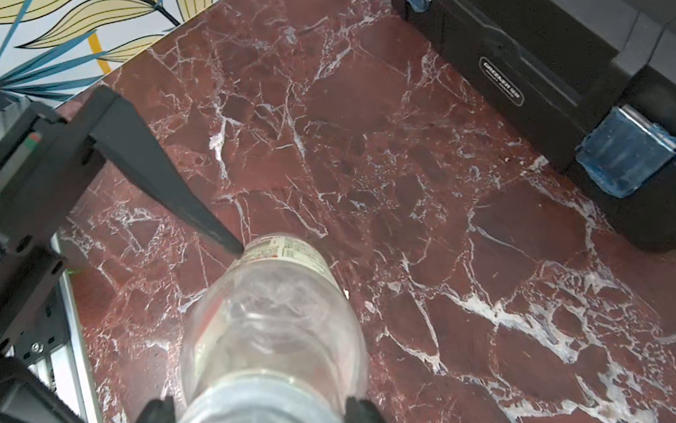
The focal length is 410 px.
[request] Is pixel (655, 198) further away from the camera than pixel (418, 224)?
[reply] no
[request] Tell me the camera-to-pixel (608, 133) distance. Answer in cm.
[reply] 35.6
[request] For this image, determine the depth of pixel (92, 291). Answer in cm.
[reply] 48.3
